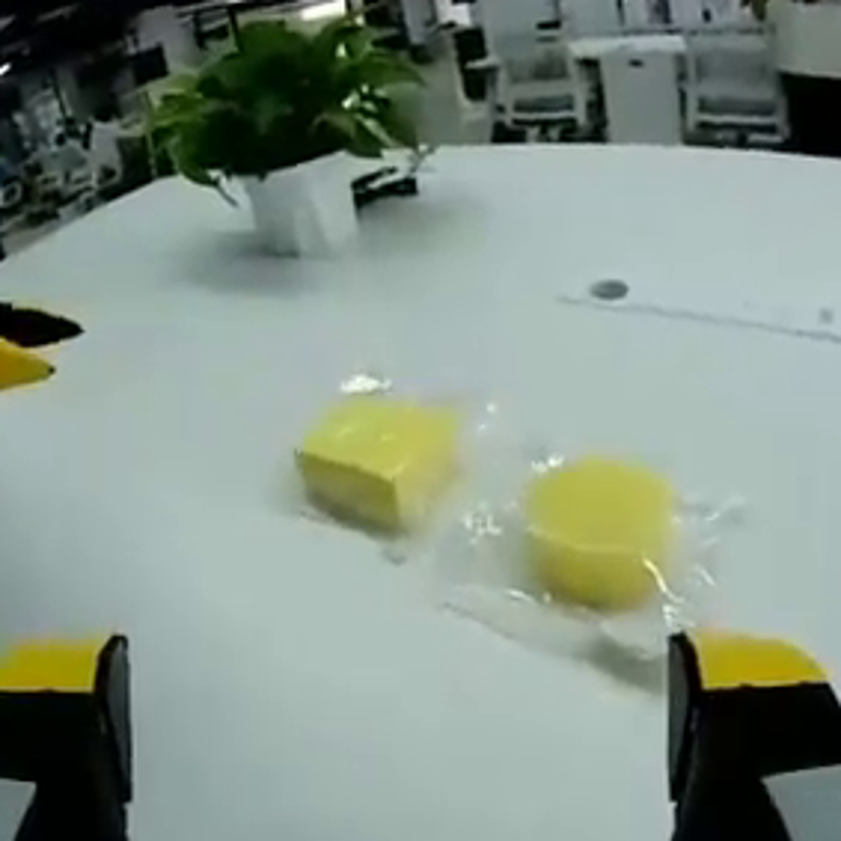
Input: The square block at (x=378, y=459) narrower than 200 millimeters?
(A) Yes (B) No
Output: A
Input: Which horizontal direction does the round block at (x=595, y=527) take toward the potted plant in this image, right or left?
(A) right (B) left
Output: B
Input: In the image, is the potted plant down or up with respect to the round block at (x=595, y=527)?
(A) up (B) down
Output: A
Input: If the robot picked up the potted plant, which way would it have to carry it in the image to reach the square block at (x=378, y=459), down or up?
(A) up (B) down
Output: B
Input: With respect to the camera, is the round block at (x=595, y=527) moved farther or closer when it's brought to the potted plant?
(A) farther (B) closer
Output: A
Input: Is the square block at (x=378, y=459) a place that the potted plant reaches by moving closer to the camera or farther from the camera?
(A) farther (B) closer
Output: B
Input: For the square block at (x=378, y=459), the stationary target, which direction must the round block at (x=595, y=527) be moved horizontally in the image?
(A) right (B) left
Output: B
